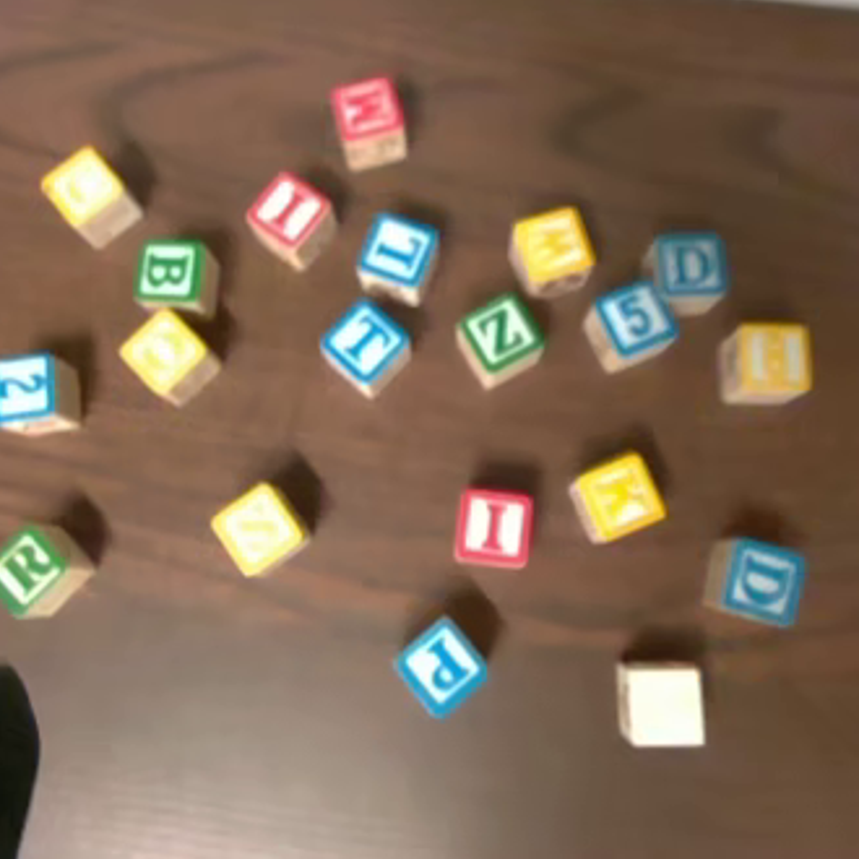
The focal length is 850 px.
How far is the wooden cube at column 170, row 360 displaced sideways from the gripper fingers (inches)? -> 5 in to the left to line up with the wooden cube at column 170, row 360.
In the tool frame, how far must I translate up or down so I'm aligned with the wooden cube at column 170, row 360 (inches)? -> The up/down offset of the wooden cube at column 170, row 360 from the tool axis, in the gripper's own frame, is 3 in down.
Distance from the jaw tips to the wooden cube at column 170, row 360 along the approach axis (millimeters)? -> 283 mm along the approach axis.
